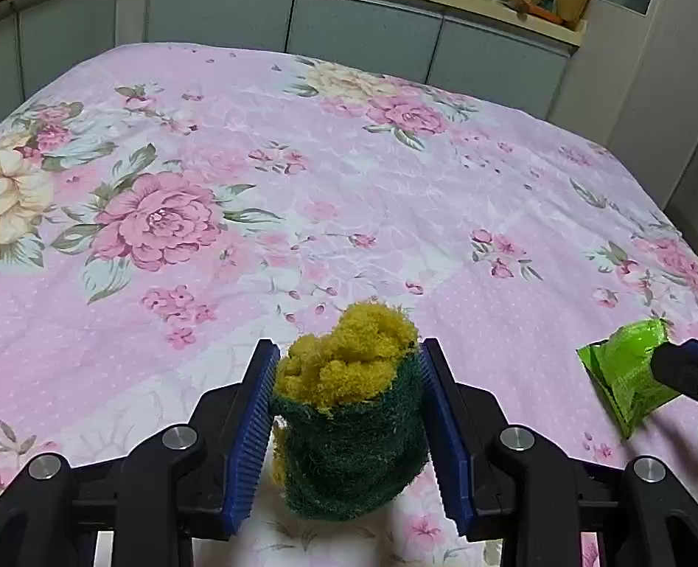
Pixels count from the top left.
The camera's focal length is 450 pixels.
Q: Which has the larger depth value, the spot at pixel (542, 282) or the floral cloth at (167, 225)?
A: The spot at pixel (542, 282).
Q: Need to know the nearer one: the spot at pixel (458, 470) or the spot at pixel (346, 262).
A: The spot at pixel (458, 470).
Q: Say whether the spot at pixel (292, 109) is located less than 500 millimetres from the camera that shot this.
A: Yes.
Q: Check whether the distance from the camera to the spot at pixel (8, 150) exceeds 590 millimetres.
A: No.
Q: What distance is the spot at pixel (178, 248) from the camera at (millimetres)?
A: 227 millimetres.
